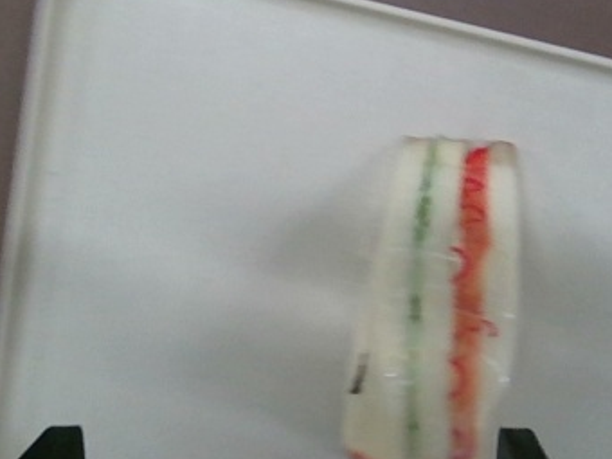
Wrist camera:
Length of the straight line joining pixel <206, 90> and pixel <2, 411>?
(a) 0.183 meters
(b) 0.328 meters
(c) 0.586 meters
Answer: a
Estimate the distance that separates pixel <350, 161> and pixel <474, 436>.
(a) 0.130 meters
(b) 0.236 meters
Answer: a
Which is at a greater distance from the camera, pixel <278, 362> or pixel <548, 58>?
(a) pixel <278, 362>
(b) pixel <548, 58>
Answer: a
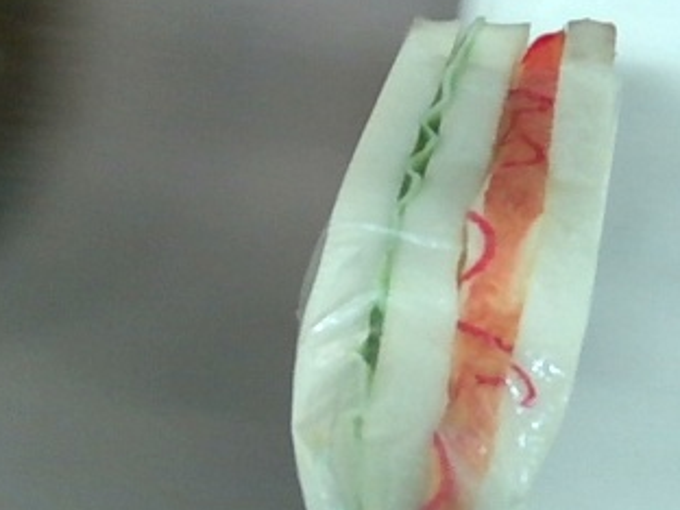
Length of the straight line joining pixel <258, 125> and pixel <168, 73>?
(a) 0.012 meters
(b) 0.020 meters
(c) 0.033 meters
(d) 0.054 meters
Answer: c
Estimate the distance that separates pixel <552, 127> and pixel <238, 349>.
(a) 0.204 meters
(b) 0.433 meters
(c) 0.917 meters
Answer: a
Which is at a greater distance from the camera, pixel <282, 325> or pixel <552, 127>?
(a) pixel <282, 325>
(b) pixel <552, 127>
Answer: a
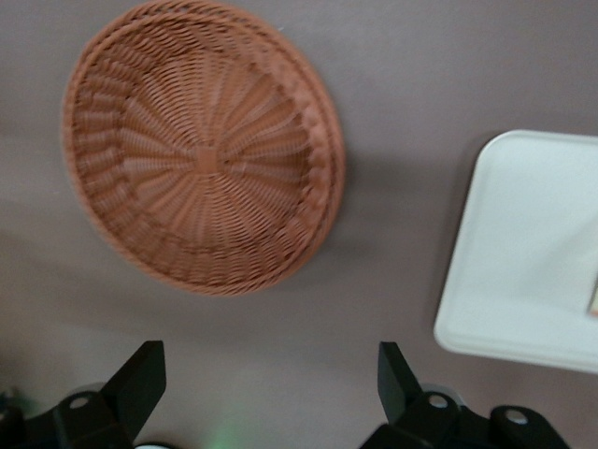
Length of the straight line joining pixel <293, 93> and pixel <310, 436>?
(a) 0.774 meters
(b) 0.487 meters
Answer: b
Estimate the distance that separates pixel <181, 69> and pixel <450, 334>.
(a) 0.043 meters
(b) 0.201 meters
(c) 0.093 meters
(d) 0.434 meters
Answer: d
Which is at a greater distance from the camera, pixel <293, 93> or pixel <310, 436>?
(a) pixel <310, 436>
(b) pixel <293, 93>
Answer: a
